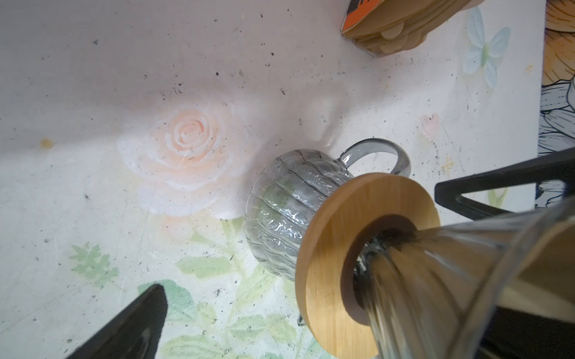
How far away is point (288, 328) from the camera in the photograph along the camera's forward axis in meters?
0.249

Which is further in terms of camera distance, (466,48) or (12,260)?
(466,48)

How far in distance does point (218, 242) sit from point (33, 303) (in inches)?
4.93

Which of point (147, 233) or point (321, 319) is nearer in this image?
point (321, 319)

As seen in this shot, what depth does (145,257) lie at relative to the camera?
0.589 feet

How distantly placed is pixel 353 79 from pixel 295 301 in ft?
0.738

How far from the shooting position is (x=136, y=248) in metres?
0.176

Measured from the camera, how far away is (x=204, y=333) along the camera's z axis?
0.690 ft

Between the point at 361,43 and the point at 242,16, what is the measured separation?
4.77 inches

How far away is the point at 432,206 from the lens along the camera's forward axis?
0.469ft

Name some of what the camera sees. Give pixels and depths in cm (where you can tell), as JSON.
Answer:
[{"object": "brown coffee filter", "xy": [570, 253]}, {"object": "glass dripper", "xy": [456, 281]}, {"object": "glass server", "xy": [279, 200]}, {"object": "wooden collar", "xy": [328, 253], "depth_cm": 11.5}]

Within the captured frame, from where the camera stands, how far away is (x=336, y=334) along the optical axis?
12.5 cm

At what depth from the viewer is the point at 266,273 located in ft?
0.745

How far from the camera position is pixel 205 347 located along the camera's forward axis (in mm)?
213

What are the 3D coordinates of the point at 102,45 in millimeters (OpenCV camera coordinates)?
(-125, -85, 146)

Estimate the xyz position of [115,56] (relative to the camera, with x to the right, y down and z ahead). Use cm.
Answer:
(-11.9, -8.0, 15.0)

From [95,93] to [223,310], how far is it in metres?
0.193

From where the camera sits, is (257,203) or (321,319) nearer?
(321,319)
